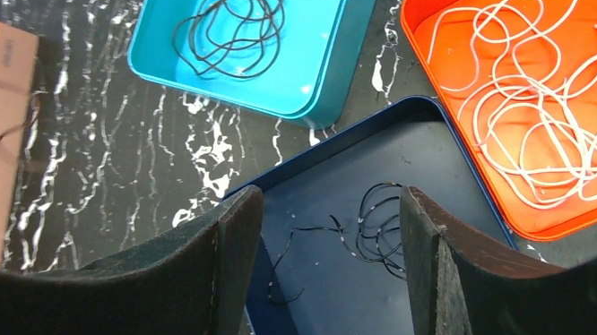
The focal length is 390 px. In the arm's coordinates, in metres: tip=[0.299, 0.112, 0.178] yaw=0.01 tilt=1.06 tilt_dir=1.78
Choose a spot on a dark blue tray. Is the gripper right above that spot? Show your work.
Dark blue tray: at (346, 321)
Going straight down, the gripper lands at: (406, 201)
Error right in the picture ≈ -0.051 m
Error up in the picture ≈ -0.093 m
Picture right, in the arm's axes = (cos(yaw), sin(yaw)) = (cos(0.01), sin(0.01)) = (1.000, 0.010)
Picture up, in the arm's axes = (-sin(yaw), cos(yaw)) = (-0.010, 1.000)
Move = error right * picture right + error up * picture up = -0.051 * (1.000, 0.010) + (-0.093) * (-0.010, 1.000) = (-0.050, -0.094) m
New position = tip + move = (0.299, 0.112) + (-0.050, -0.094) = (0.249, 0.018) m
Length of the move = sqrt((-0.050)^2 + (-0.094)^2) = 0.106 m
Lined up (within 0.02 m)? 0.106 >= 0.02, so no
